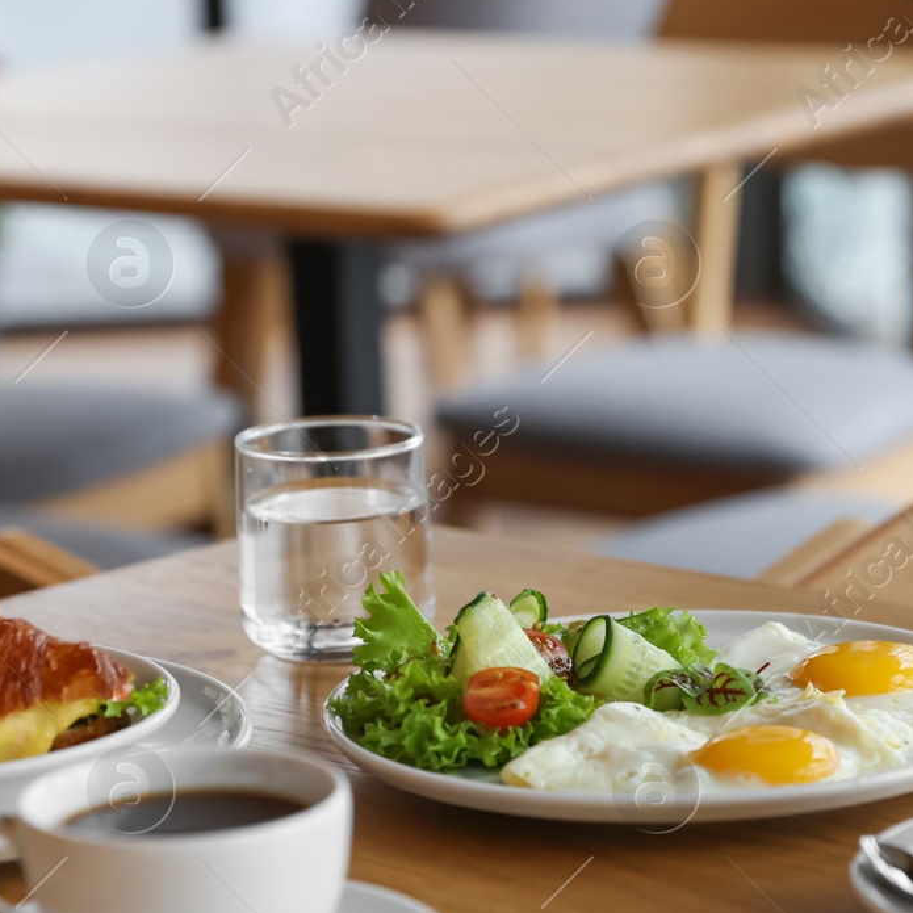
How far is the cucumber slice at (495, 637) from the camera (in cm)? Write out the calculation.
Edges: (451, 671), (552, 672)
True span ≈ 3.6 cm
Span in the image = √((552 - 451)² + (672 - 671)²) = 101 px
Focal length ≈ 2220 px
Distance from the camera = focal length × true span / span in the image = 2220 × 3.6 / 101 = 79.1 cm
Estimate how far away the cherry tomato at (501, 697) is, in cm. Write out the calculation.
Edges: (462, 698), (539, 697)
True span ≈ 2.6 cm
Span in the image = √((539 - 462)² + (698 - 697)²) = 77 px
Distance from the camera = focal length × true span / span in the image = 2220 × 2.6 / 77 = 75.0 cm
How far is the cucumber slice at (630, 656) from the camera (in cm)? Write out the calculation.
Edges: (592, 618), (672, 669)
True span ≈ 3.4 cm
Span in the image = √((672 - 592)² + (669 - 618)²) = 95 px
Distance from the camera = focal length × true span / span in the image = 2220 × 3.4 / 95 = 79.5 cm
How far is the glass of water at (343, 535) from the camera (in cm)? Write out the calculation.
Edges: (339, 416), (339, 660)
True span ≈ 10.4 cm
Span in the image = 660 - 416 = 244 px
Distance from the camera = focal length × true span / span in the image = 2220 × 10.4 / 244 = 94.6 cm
